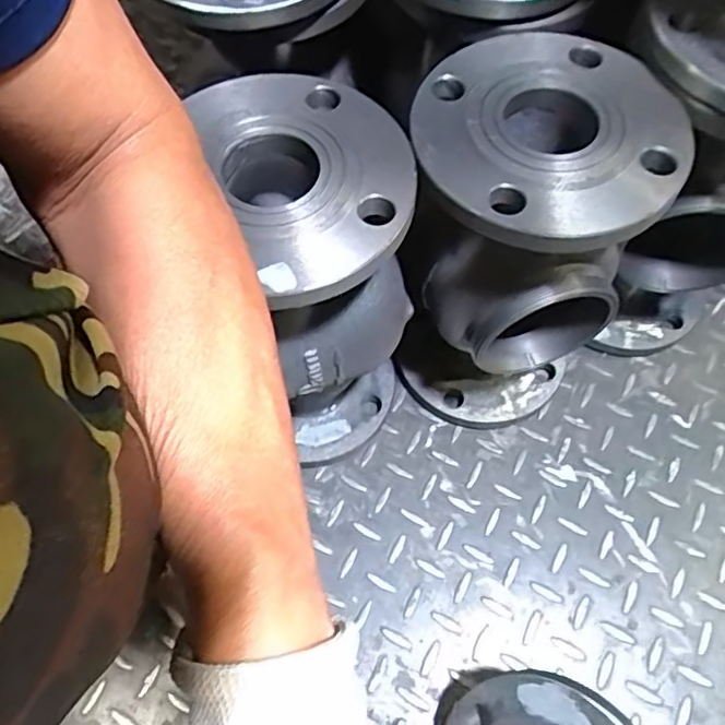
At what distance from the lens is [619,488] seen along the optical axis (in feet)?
1.782

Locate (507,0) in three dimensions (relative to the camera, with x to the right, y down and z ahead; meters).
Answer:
(0.085, -0.212, 0.374)

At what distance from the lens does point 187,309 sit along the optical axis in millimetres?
219

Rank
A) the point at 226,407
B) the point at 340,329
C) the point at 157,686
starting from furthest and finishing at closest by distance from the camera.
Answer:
the point at 157,686 > the point at 340,329 > the point at 226,407

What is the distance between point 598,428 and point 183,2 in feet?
1.492

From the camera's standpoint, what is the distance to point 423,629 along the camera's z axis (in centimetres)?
49.9

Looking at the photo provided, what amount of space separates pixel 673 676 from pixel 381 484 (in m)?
0.261

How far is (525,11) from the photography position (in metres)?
0.379

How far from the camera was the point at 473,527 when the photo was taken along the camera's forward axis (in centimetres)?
53.1

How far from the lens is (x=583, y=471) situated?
21.70 inches

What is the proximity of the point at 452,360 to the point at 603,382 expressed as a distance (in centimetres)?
13.7

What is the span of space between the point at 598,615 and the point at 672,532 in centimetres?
9.5

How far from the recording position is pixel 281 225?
0.329 meters

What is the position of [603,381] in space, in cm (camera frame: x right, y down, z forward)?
(21.8, 1.7, 58.0)

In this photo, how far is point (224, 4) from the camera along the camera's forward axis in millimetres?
375

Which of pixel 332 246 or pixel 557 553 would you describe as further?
pixel 557 553

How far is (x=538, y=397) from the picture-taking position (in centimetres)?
55.9

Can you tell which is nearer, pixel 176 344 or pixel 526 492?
pixel 176 344

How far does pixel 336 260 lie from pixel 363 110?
4.17 inches

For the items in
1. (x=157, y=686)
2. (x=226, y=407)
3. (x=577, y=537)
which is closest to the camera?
(x=226, y=407)

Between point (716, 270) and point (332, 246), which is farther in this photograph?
point (716, 270)

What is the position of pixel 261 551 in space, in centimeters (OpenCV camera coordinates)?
(-3.1, 5.8, 19.5)

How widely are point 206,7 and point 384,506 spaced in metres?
0.385
